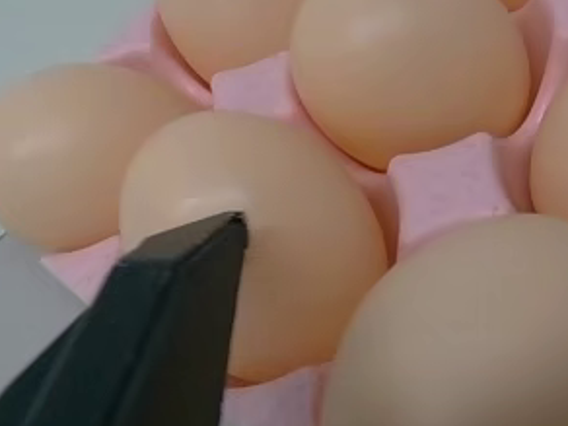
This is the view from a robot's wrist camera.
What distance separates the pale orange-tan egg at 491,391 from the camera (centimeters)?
Approx. 8.1 cm.
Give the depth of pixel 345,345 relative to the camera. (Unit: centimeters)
Approx. 9.4 cm.
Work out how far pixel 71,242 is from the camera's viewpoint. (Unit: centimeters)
Approx. 13.8 cm.
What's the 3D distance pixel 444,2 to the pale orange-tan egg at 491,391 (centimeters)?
Approx. 7.2 cm.
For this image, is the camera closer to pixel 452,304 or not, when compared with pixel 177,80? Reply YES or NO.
YES.
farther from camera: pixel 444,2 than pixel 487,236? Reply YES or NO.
YES.
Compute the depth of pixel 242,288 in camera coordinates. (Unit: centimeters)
Approx. 11.0 cm.
